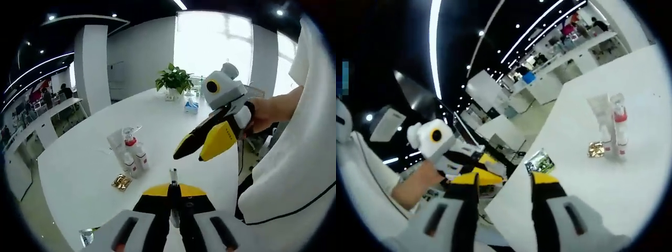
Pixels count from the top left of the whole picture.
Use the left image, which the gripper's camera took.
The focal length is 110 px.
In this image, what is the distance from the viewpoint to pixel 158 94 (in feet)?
4.255

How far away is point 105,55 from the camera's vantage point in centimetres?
179.3

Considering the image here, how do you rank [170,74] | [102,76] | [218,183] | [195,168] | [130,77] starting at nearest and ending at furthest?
[218,183] < [195,168] < [170,74] < [102,76] < [130,77]

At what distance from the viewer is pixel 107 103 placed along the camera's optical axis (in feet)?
8.019

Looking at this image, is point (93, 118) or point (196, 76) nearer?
point (93, 118)

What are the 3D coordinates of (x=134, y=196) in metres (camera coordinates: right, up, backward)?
(-0.129, -0.209, -0.311)

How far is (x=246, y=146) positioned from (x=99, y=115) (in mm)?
2156

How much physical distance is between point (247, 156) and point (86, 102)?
3.409m

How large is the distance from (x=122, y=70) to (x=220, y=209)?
11.256 feet

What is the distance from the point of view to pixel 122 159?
0.318 m

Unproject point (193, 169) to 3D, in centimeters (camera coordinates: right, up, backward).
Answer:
(8.2, -14.1, -41.4)

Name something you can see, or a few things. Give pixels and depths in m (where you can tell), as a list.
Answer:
- gold packet (122,183): 0.344 m
- potted plant (175,81): 0.968 m
- tissue box (192,106): 0.814 m
- white table (79,173)

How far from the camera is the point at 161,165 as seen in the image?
43.0 centimetres

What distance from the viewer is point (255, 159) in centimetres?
136.5

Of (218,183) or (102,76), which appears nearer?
(218,183)

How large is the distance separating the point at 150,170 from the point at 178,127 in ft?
1.112

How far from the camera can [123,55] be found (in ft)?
7.584

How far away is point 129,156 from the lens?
32.5cm
